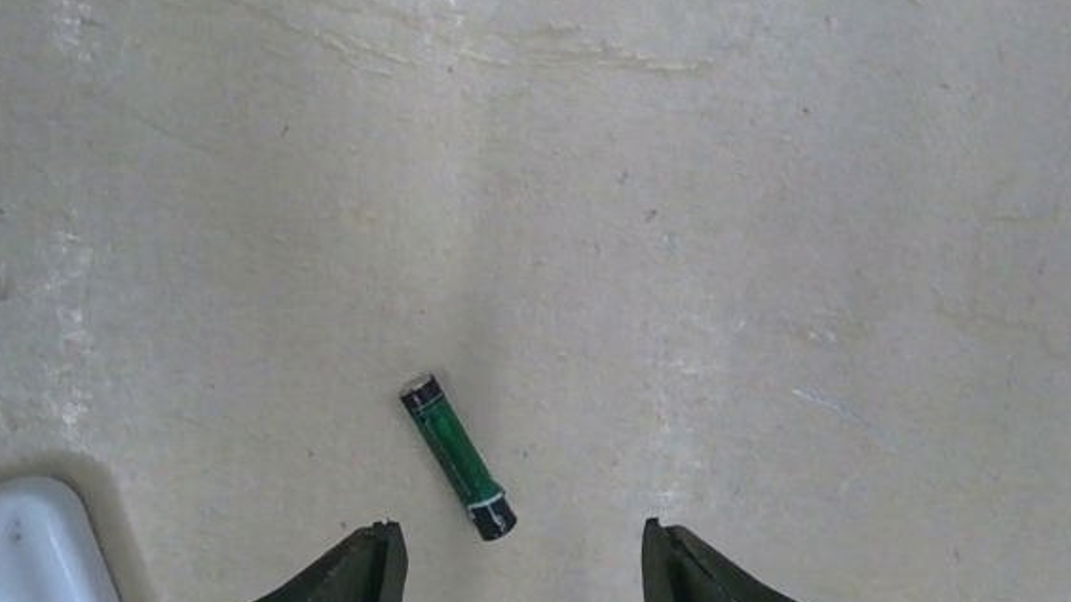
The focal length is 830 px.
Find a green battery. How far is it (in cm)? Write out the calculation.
Position in the image: (481, 496)
Opposite edges: (414, 380), (504, 533)
Size in pixels = √((504 - 414)² + (533 - 380)²) = 178 px
Actual size ≈ 4.4 cm
Depth = focal length · actual size / size in pixels = 830 · 4.4 / 178 = 20.5 cm
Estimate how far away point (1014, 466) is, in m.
0.234
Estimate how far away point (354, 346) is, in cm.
19.7
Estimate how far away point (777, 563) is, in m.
0.227
